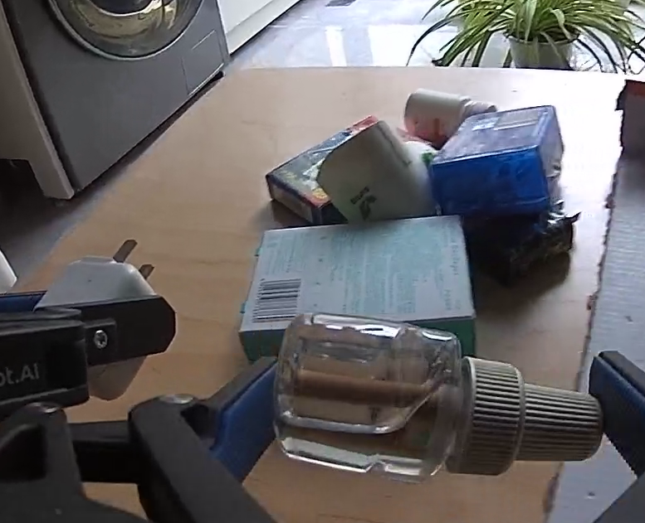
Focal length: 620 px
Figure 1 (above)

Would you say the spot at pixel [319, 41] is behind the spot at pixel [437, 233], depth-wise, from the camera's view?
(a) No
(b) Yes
b

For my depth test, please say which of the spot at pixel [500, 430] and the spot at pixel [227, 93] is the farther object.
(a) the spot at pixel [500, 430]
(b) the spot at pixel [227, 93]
b

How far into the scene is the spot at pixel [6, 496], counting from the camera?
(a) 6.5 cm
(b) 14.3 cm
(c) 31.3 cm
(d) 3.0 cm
a

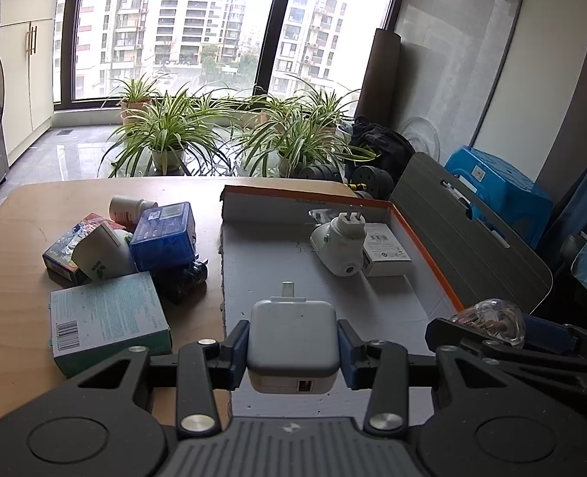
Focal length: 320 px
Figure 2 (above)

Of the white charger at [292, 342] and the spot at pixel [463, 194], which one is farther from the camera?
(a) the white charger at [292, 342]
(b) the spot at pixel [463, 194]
b

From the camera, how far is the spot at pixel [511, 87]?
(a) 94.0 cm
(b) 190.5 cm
a

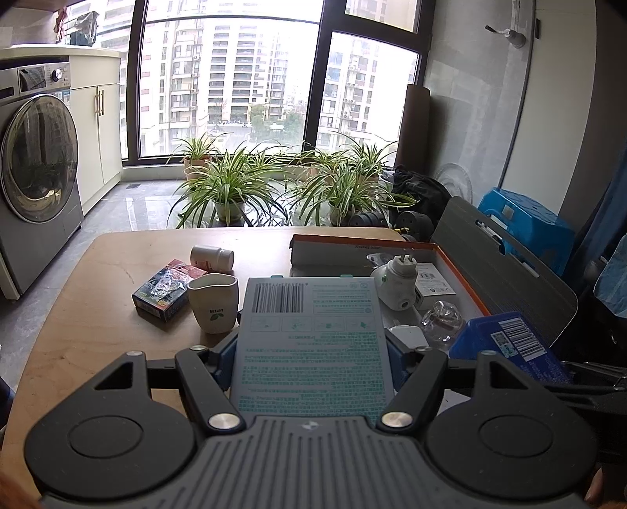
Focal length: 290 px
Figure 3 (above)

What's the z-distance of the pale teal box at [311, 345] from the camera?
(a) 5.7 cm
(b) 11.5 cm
b

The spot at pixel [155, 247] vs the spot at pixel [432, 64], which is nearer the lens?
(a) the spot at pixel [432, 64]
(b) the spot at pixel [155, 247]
b

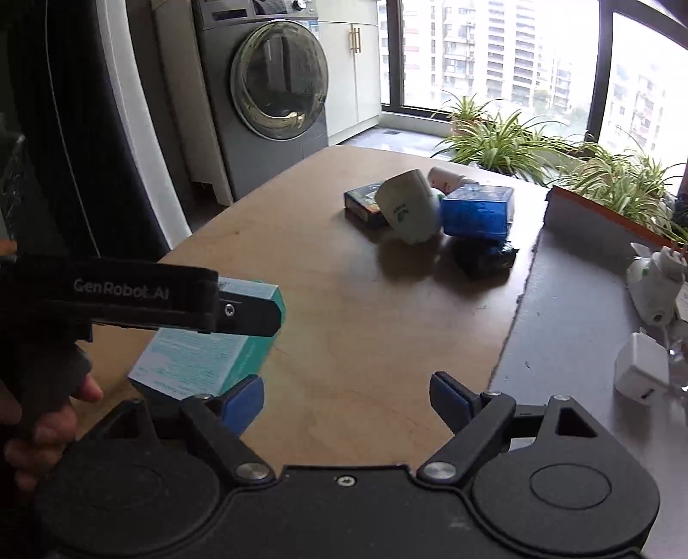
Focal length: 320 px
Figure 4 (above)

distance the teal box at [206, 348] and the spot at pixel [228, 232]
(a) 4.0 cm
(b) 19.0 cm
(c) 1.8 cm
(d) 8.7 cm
b

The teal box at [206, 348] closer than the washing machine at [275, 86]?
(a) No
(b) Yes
b

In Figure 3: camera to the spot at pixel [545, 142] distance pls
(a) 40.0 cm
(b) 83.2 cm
b

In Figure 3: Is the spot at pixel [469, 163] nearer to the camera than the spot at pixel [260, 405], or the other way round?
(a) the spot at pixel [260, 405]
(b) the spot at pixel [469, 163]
a

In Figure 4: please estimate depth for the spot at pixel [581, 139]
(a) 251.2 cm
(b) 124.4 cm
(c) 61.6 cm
b

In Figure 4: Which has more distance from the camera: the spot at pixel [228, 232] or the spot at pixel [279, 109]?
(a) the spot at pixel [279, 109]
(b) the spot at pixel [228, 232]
a

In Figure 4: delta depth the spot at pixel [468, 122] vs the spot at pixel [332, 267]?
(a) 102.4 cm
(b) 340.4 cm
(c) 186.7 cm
a

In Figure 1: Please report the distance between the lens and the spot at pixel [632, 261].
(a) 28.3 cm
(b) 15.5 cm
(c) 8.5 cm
a

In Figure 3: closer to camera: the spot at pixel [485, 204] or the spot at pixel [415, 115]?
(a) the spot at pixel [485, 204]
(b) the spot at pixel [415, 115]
a

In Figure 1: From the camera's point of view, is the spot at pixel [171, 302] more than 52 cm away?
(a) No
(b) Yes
a

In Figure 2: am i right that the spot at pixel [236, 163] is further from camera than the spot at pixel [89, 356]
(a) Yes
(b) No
a

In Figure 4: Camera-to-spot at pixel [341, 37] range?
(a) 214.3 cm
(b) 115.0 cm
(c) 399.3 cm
b

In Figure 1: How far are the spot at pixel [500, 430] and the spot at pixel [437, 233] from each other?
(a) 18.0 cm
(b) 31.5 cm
a

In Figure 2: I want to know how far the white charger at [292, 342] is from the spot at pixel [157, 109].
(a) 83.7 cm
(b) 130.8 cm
b

